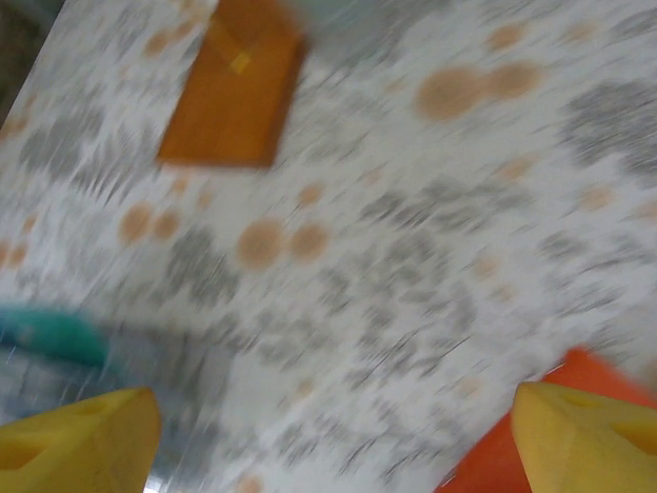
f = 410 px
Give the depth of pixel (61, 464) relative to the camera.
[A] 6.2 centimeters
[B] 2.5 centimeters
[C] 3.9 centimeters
A
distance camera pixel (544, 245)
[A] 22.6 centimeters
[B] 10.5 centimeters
A
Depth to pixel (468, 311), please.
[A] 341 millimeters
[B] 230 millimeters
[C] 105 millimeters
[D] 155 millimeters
B
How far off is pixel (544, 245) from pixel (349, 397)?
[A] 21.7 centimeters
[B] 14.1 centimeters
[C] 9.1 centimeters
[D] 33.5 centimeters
B
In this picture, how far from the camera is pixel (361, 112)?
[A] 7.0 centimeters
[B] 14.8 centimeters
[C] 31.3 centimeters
C
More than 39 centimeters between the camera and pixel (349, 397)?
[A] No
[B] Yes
A
